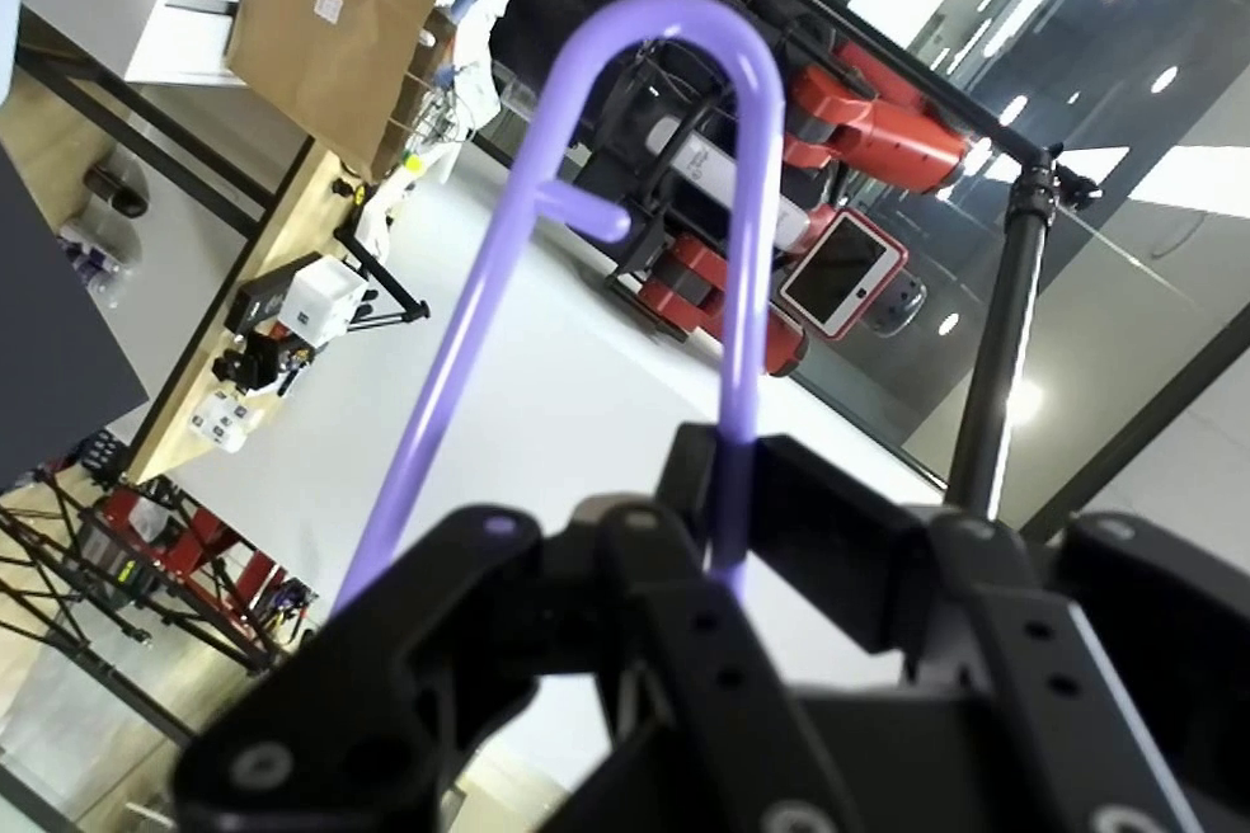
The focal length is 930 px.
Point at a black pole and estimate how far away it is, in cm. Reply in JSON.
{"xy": [1029, 215], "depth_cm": 63.2}
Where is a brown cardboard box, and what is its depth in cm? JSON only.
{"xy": [329, 56], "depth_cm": 132.6}
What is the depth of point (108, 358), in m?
0.905
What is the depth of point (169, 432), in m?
1.844
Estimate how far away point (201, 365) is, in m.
1.760
